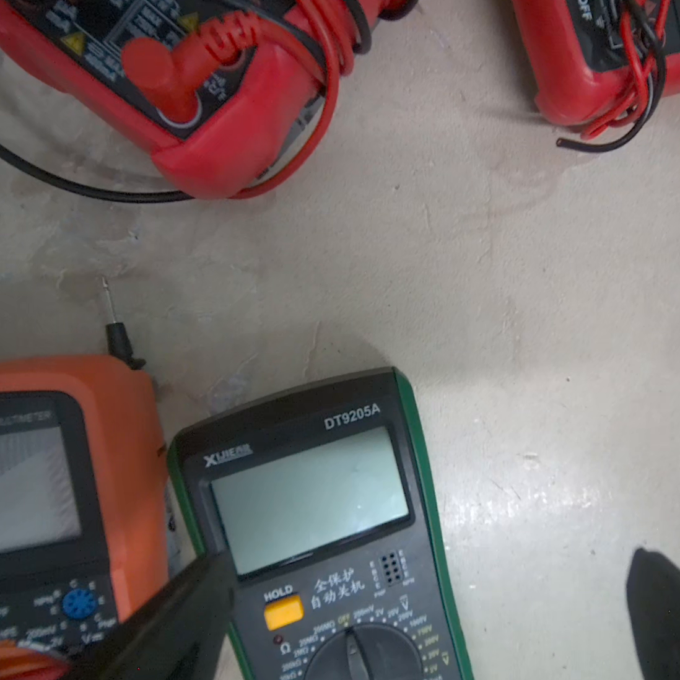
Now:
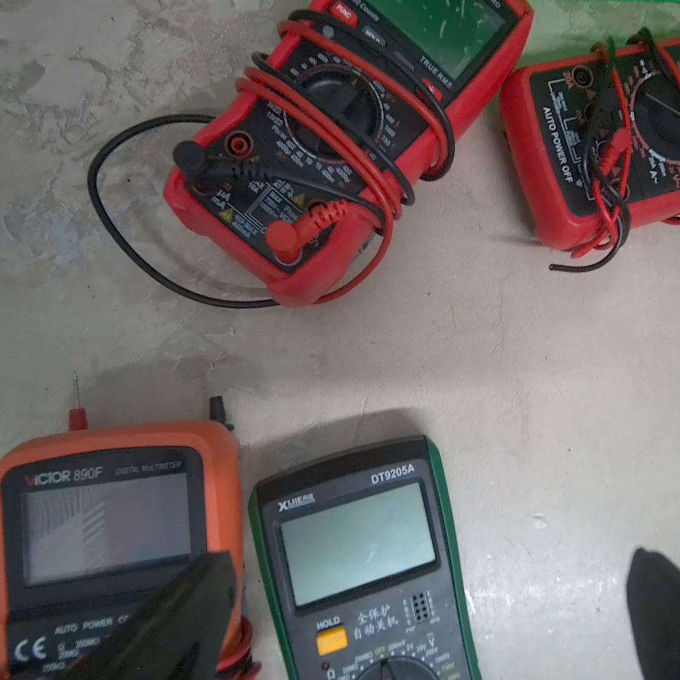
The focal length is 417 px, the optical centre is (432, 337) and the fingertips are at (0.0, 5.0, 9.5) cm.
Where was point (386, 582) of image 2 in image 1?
[348, 542]
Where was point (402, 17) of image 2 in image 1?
out of view
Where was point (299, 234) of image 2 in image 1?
[181, 67]
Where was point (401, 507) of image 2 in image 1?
[365, 455]
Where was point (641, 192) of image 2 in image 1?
out of view
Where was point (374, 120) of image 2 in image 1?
out of view
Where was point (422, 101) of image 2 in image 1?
out of view
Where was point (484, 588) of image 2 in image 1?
[466, 536]
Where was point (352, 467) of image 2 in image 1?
[299, 409]
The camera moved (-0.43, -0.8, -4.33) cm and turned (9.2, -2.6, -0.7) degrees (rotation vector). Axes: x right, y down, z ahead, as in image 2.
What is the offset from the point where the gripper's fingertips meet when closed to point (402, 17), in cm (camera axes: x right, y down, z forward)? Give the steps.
Same point in image 1: out of view, so can't triangulate
Depth ≈ 17.9 cm
Right of the camera ≈ -1.3 cm
Down from the camera ≈ -12.9 cm
Offset = (right, down, depth) - fingertips = (-1.3, -12.9, 17.9) - (0.0, 5.0, 9.5) = (-1.3, -17.9, 8.4) cm
Would the fingertips close on that exact spot? no
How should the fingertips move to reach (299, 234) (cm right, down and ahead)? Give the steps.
Same point in image 1: (181, 67)
Lens distortion: small
Without the rotation = (181, 67) rotated by (-9.2, 2.6, 0.7) degrees = (228, 156)
Parallax in y = 156 - 234 = -78 px
Pixels from centre = 156 - 337 = -181 px
Depth = (focal length * move down - pixels from centre * move ahead) / parallax = (417 * (-0.8) - (-181) * (-4.33)) / (-78) = (-333.6 - 783.73) / (-78) = -1117.33 / (-78) = 14.3 cm
Right of the camera ≈ -4.6 cm
Down from the camera ≈ -3.3 cm
Offset = (right, down, depth) - fingertips = (-4.6, -3.3, 14.3) - (0.0, 5.0, 9.5) = (-4.6, -8.3, 4.8) cm
Would the fingertips close on that exact spot? no
